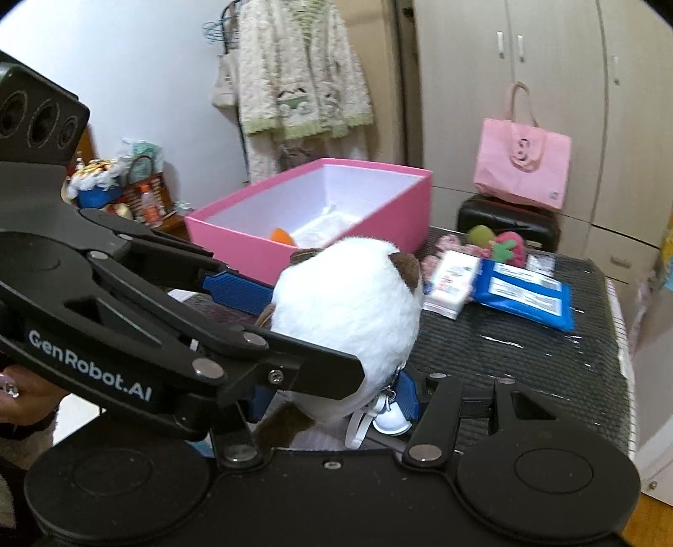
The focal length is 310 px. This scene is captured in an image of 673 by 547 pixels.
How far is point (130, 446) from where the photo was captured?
5.1 cm

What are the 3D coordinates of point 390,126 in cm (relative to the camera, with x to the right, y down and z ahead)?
(25.4, -73.7, 123.4)

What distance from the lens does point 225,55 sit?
111.7cm

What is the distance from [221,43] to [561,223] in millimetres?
1793

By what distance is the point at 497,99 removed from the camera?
0.825 meters

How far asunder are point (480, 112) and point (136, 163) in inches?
54.92

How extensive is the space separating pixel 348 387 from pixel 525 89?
1.157 metres

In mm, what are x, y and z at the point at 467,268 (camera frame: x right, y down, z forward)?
(161, -30, 351)

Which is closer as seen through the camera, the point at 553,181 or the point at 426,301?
the point at 426,301

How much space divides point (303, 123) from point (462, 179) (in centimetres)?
63.1

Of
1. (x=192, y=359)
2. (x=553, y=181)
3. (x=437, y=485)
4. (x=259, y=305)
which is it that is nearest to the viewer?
(x=437, y=485)

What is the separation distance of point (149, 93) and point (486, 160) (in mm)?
1470

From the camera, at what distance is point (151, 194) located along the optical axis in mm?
1052

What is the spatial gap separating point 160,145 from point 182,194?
0.951ft

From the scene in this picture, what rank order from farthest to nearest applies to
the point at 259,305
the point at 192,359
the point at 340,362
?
the point at 259,305, the point at 340,362, the point at 192,359

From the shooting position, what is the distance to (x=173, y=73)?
1.097 m

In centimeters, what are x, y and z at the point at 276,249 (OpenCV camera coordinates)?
(-4.9, -3.8, 26.8)

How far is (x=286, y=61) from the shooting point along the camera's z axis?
34.99 inches

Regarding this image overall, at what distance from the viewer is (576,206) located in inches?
33.40

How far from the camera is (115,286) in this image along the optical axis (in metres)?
0.078

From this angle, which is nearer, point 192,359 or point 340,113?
point 192,359

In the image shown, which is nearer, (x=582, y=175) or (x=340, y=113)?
(x=582, y=175)

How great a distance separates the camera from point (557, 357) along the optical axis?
10.27 inches
